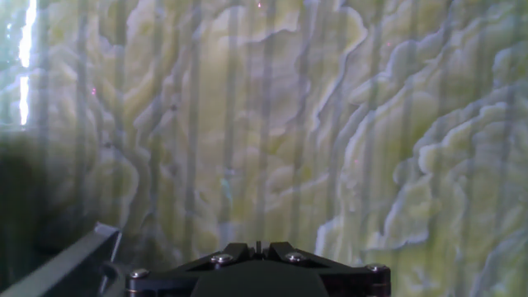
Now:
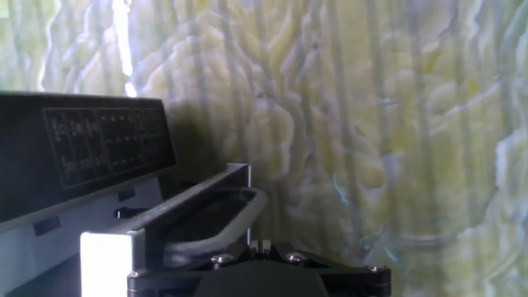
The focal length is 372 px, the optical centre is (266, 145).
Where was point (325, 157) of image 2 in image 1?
[166, 218]
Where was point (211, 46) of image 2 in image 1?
[61, 84]
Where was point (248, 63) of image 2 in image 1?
[100, 110]
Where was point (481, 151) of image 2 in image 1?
[305, 231]
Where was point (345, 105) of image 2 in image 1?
[193, 170]
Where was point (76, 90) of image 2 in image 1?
out of view
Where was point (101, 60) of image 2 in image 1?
out of view
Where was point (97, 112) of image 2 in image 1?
out of view
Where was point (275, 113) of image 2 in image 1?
[121, 166]
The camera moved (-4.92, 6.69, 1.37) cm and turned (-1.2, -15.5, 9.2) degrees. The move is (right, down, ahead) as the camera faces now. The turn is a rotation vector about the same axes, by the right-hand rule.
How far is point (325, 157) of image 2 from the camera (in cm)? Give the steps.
Match in image 1: (166, 218)
Lens distortion: small
Corrected for the turn = (166, 218) rotated by (1.2, 15.5, -9.2) degrees = (280, 214)
Disparity in y = 214 - 157 = 57 px
Pixels from centre = 214 - 145 = 69 px
Depth = (focal length × move down - pixels from centre × move ahead) / disparity = (372 × 6.69 - 69 × 1.37) / 57 = (2488.68 - 94.53) / 57 = 2394.15 / 57 = 42.0 cm
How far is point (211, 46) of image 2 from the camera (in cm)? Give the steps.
Match in image 1: (61, 84)
Lens distortion: small
Corrected for the turn = (61, 84) rotated by (1.2, 15.5, -9.2) degrees = (170, 105)
Disparity in y = 105 - 46 = 59 px
Pixels from centre = 105 - 145 = -40 px
Depth = (focal length × move down - pixels from centre × move ahead) / disparity = (372 × 6.69 - (-40) × 1.37) / 59 = (2488.68 - (-54.8)) / 59 = 2543.48 / 59 = 43.1 cm
